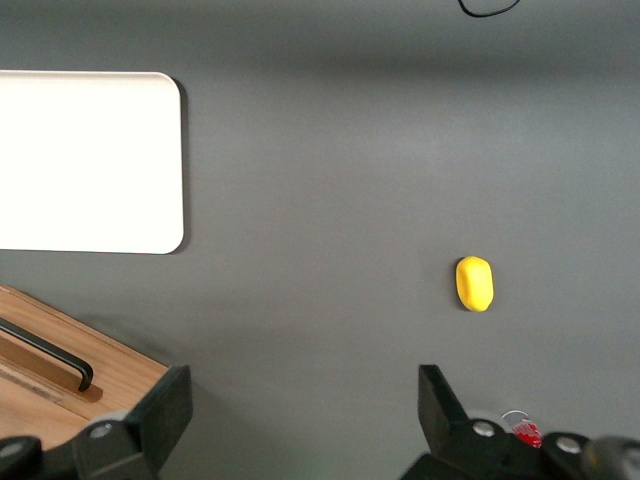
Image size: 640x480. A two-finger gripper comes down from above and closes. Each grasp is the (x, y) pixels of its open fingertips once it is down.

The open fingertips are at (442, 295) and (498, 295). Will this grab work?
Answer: Yes

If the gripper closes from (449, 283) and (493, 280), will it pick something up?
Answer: Yes

